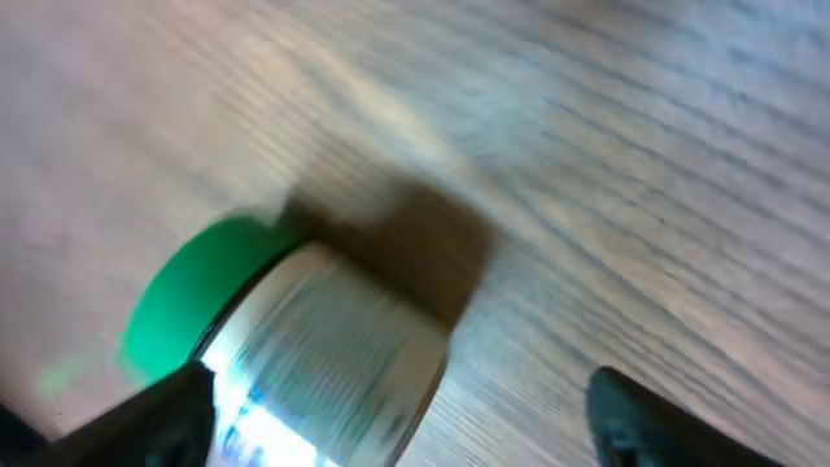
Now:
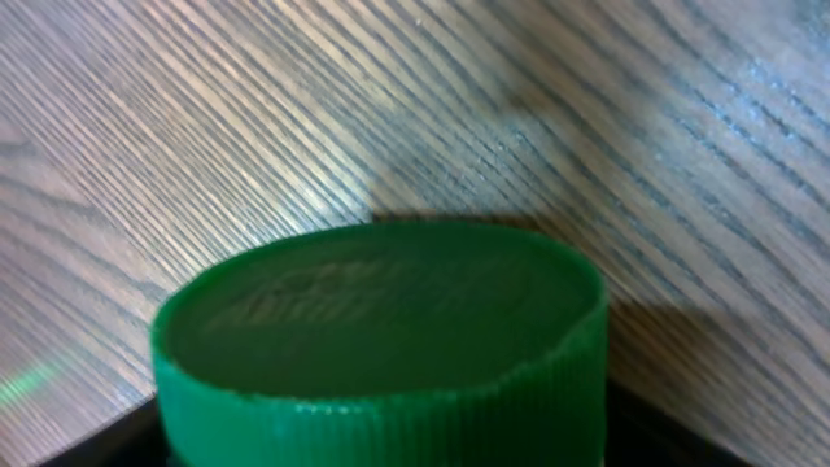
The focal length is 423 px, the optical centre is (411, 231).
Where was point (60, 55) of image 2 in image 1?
[30, 149]
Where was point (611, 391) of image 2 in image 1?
on the gripper
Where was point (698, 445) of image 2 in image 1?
on the gripper
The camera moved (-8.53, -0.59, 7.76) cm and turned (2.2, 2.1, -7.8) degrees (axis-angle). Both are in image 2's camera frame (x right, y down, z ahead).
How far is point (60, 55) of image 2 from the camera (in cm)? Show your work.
Same point in image 1: (30, 149)
Lens distortion: small
With the camera's turn undone = (30, 149) rotated by (-2.2, -2.1, 7.8) degrees = (19, 110)
Parallax in y = 110 - 55 = 55 px
Pixels from centre = 110 - 231 = -121 px
Depth = (focal length * move down - pixels from centre * move ahead) / parallax = (423 * (-0.59) - (-121) * 7.76) / 55 = (-249.57 - (-938.96)) / 55 = 689.39 / 55 = 12.5 cm
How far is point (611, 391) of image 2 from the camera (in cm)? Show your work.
Same point in image 1: it moves with the camera, so can't triangulate
Depth by eye ≈ 7.7 cm
